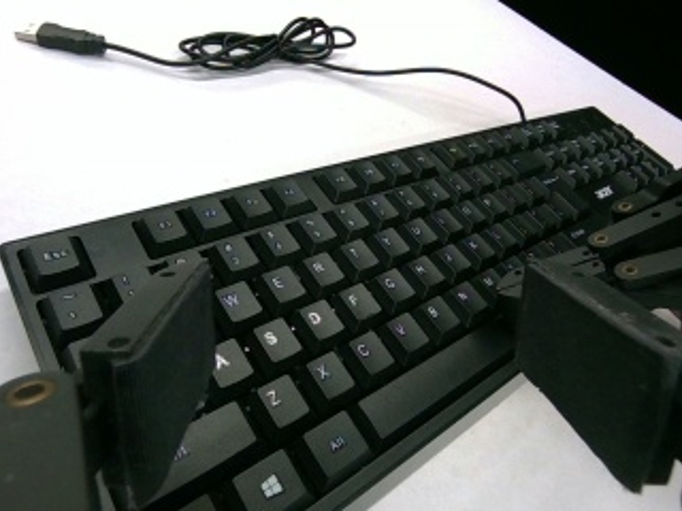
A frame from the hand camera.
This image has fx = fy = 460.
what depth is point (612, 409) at 7.7 centimetres
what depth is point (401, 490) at 15.8 centimetres
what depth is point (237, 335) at 15.8 centimetres
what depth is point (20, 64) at 24.4 centimetres
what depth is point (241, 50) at 31.0 centimetres
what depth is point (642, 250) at 19.0 centimetres
